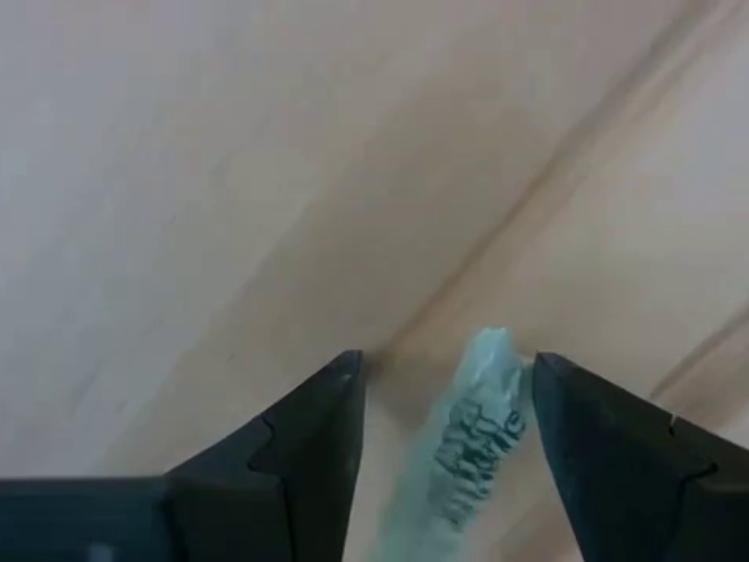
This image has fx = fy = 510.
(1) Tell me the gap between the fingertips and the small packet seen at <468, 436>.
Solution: about 1.6 cm
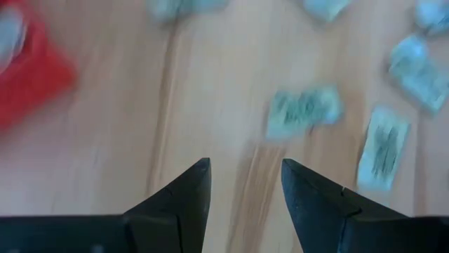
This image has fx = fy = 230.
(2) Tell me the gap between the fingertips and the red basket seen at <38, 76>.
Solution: about 12.5 cm
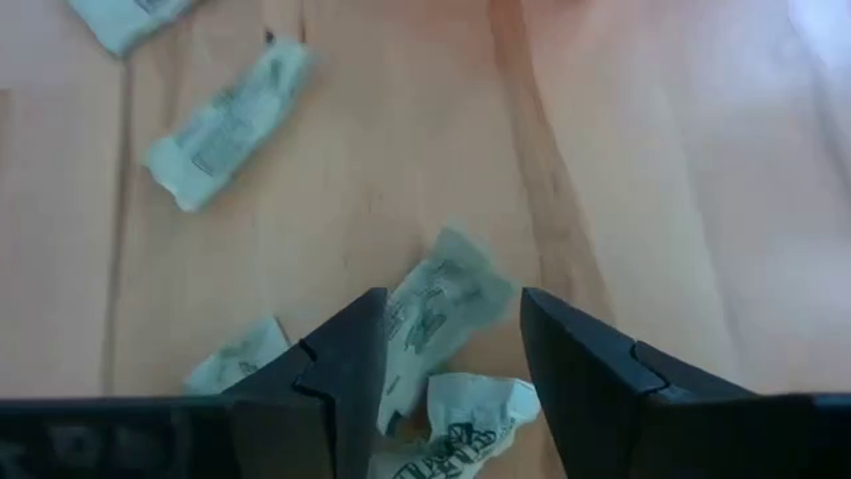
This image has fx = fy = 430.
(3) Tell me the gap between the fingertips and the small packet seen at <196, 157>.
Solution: about 8.7 cm
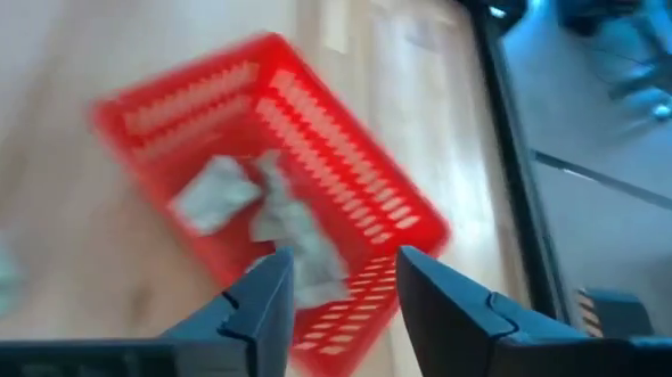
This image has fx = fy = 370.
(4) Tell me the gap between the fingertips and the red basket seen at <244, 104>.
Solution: about 15.3 cm
